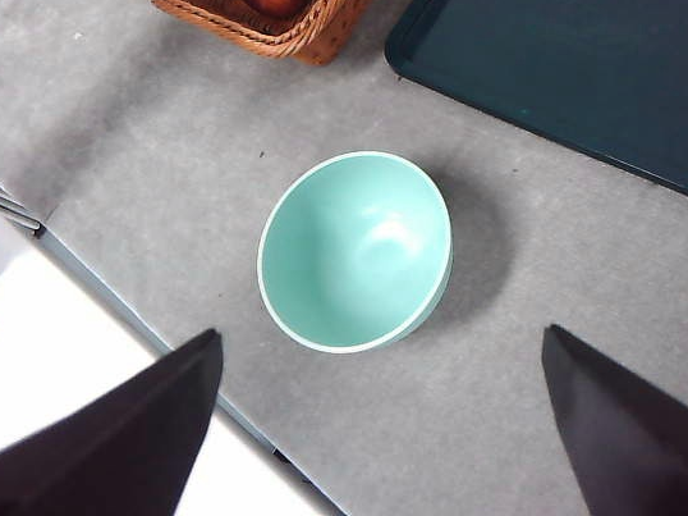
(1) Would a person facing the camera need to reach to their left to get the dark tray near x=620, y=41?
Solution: yes
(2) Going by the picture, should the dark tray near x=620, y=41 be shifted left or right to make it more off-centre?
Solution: right
